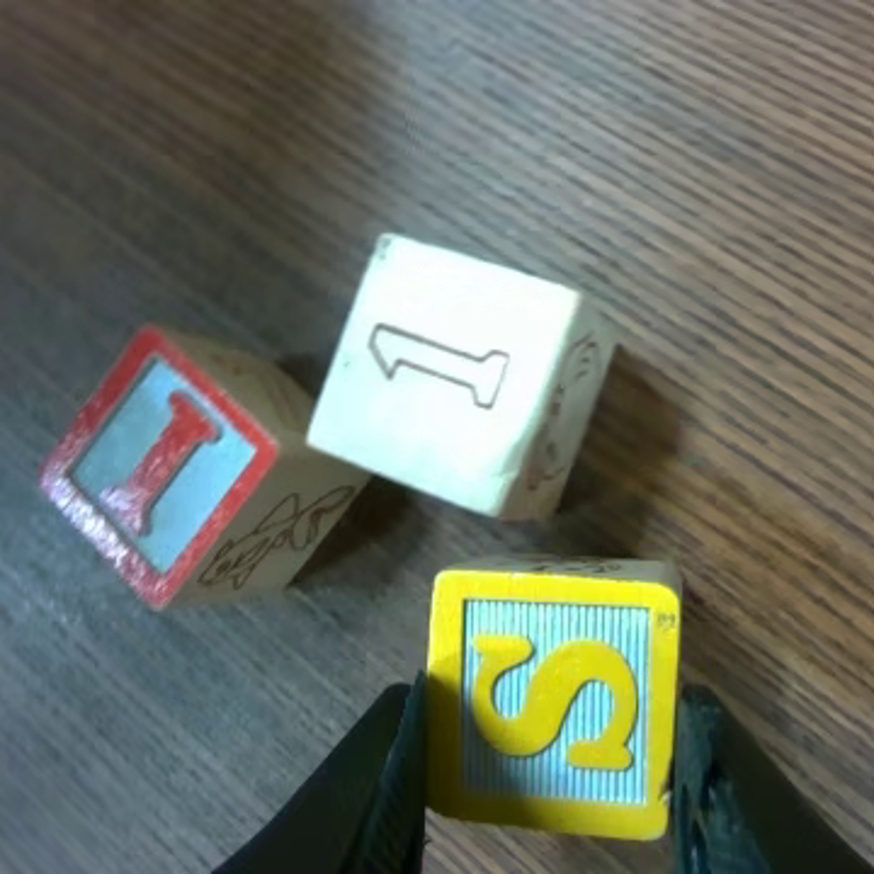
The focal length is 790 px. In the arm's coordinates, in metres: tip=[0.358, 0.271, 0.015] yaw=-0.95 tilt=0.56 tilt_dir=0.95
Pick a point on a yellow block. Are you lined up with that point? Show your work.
Yellow block: at (552, 656)
Spot straight below the gripper: (551, 724)
Gap right in the picture ≈ 0.001 m
Gap up in the picture ≈ 0.009 m
Picture right, in the arm's axes = (cos(yaw), sin(yaw)) = (cos(-0.95), sin(-0.95)) = (0.582, -0.813)
Picture up, in the arm's axes = (-sin(yaw), cos(yaw)) = (0.813, 0.582)
Move = gap right * picture right + gap up * picture up = 0.001 * (0.582, -0.813) + 0.009 * (0.813, 0.582) = (0.008, 0.004) m
Target = tip + move = (0.358, 0.271) + (0.008, 0.004) = (0.366, 0.275) m
Distance to move = sqrt(0.008^2 + 0.004^2) = 0.009 m
Lined up (within 0.02 m)? 0.009 < 0.02, so yes
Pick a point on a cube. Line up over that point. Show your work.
Cube: at (185, 477)
Spot straight below the gripper: (551, 724)
Gap right in the picture ≈ -0.050 m
Gap up in the picture ≈ 0.030 m
Picture right, in the arm's axes = (cos(yaw), sin(yaw)) = (cos(-0.95), sin(-0.95)) = (0.582, -0.813)
Picture up, in the arm's axes = (-sin(yaw), cos(yaw)) = (0.813, 0.582)
Move = gap right * picture right + gap up * picture up = -0.050 * (0.582, -0.813) + 0.030 * (0.813, 0.582) = (-0.005, 0.058) m
Target = tip + move = (0.358, 0.271) + (-0.005, 0.058) = (0.353, 0.329) m
Distance to move = sqrt((-0.005)^2 + 0.058^2) = 0.058 m
Lined up before moving (within 0.02 m)? 0.058 >= 0.02, so no
